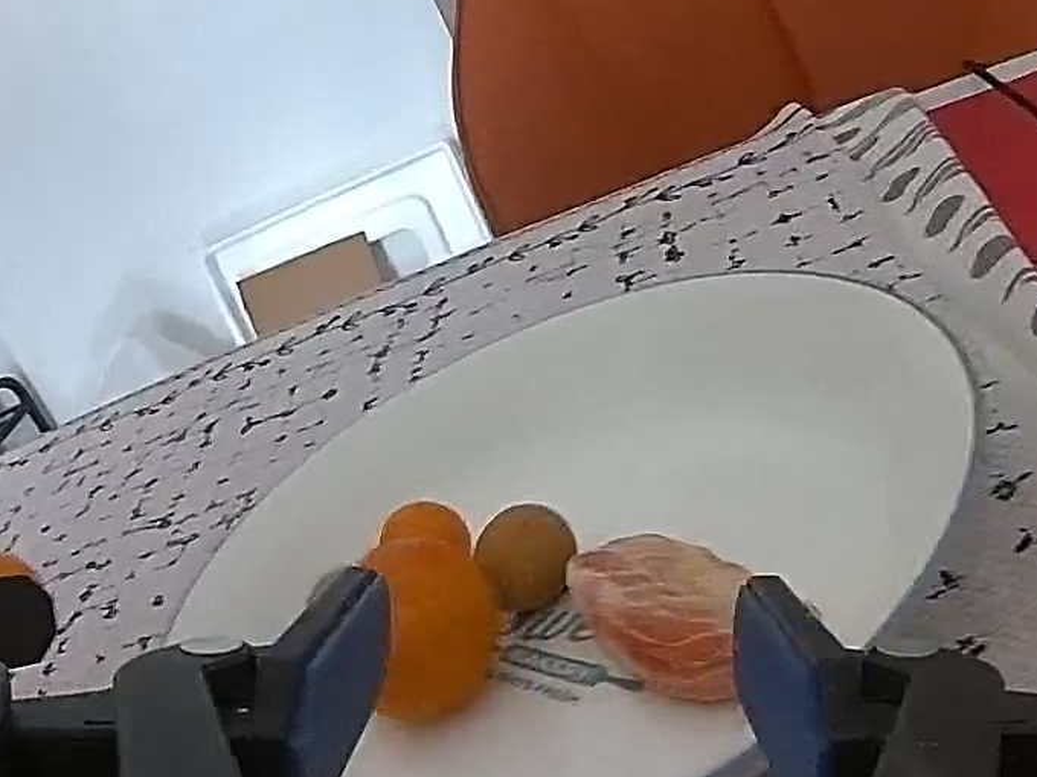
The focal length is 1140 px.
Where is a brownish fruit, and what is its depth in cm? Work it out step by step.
Pixel: (526, 555)
Edges: (506, 508), (552, 604)
Span in pixels = sqrt((552 - 506)**2 + (604 - 508)**2) = 106 px
True span ~ 2.6 cm
Depth = focal length * true span / span in pixels = 1140 * 2.6 / 106 = 28.0 cm
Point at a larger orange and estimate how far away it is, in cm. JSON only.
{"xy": [436, 628], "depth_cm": 24.7}
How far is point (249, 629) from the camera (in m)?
0.285
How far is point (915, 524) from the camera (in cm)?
20.9
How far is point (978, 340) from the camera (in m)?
0.302
